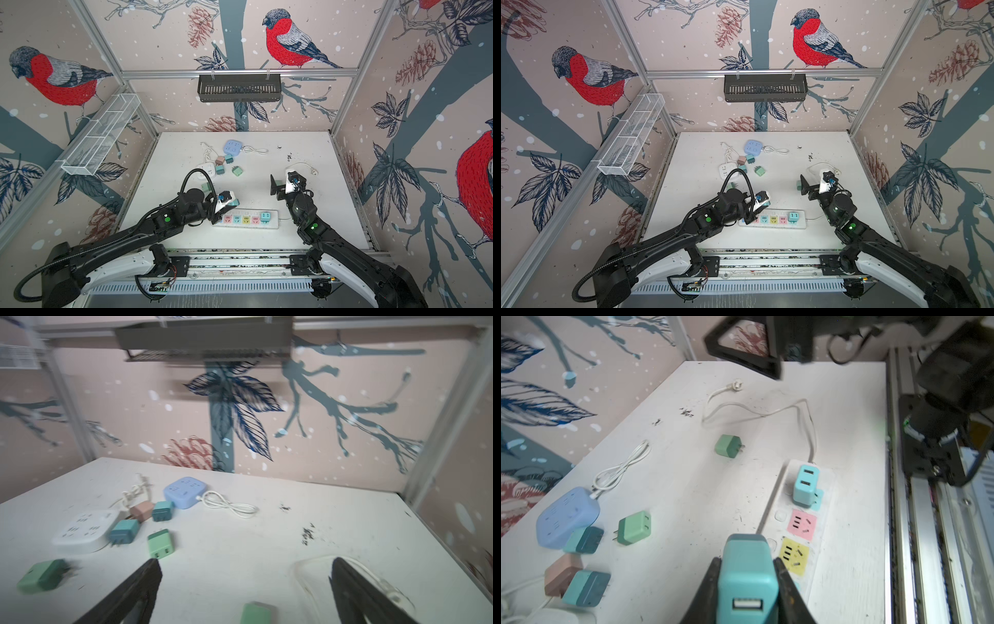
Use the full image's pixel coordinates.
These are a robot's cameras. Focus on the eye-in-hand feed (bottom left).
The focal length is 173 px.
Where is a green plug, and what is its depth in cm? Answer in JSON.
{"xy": [256, 613], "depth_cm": 24.6}
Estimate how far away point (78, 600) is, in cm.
28.0
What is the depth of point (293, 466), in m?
0.606
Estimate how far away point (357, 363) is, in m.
0.450
